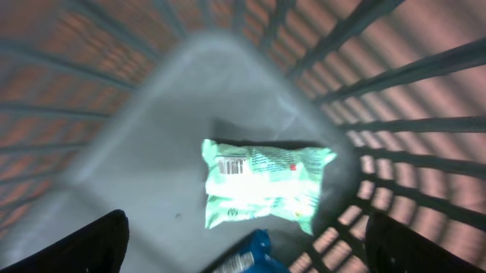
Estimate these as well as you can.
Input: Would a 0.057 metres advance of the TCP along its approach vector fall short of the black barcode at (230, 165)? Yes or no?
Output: Yes.
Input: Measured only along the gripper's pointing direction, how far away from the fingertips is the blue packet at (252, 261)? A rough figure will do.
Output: About 4 inches.
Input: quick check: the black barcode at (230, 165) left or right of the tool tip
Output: Left.
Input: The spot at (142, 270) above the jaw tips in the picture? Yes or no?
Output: No.
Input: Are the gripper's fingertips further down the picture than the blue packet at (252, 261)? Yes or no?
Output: No.
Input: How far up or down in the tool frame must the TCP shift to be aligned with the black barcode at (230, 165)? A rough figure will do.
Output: Down by 2 inches.
